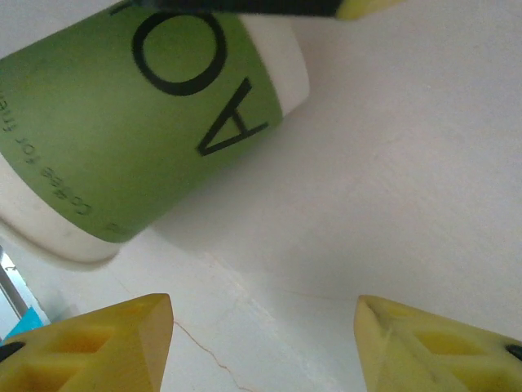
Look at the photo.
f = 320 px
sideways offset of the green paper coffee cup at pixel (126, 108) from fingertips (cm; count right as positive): -4.2
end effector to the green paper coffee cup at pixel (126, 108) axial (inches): 1.1
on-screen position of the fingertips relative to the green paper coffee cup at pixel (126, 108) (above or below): below
